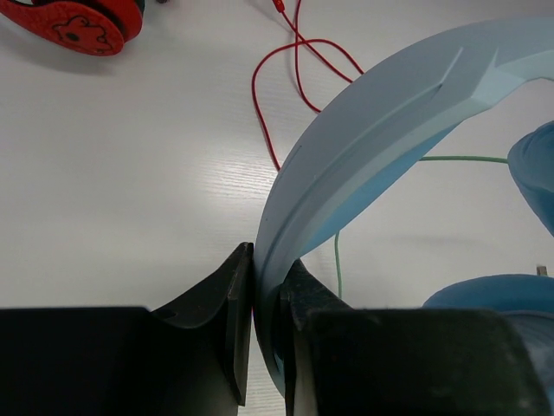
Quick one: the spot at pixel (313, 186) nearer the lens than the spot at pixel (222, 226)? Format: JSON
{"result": true}
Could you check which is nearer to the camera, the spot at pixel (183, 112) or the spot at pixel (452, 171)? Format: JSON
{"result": "spot at pixel (183, 112)"}
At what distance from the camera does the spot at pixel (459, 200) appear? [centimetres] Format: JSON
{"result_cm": 43.6}
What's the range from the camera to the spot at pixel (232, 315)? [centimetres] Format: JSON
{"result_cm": 8.1}
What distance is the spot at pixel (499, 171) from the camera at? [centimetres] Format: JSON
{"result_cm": 46.5}
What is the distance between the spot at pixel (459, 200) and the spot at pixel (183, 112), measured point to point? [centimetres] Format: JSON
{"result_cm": 35.4}
